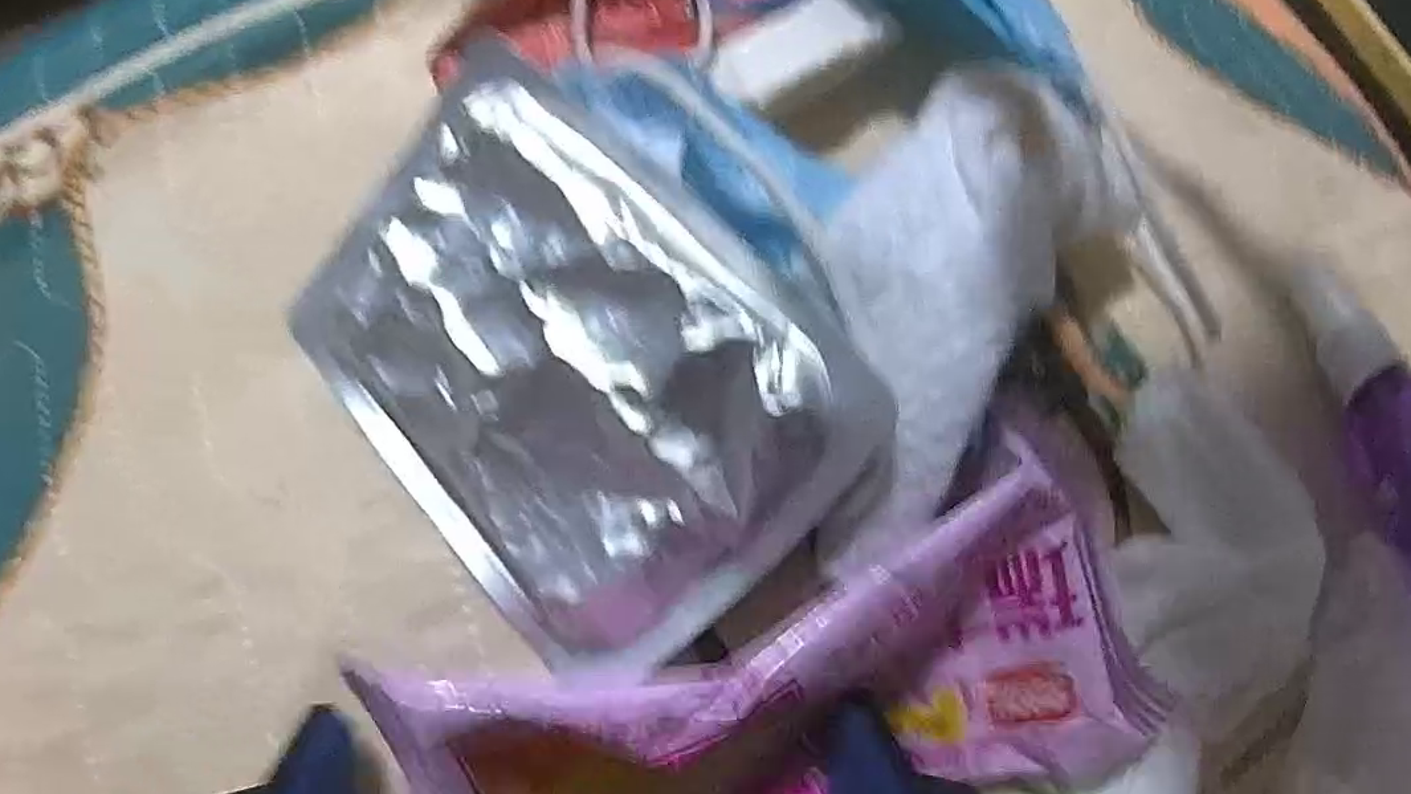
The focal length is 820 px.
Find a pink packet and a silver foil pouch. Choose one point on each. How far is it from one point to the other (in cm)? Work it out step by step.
Pink packet: at (553, 793), depth ≈ 11.4 cm
Silver foil pouch: at (619, 416), depth ≈ 11.4 cm
Gap across the image ≈ 5.5 cm
Depth gap = 11.4 − 11.4 = 0.0 cm
Straight-line distance = √(gap across the image² + depth gap²) = √(5.5² + 0.0²) = 5.5 cm
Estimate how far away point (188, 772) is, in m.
0.122
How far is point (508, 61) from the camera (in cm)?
12.3
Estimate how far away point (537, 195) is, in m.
0.117
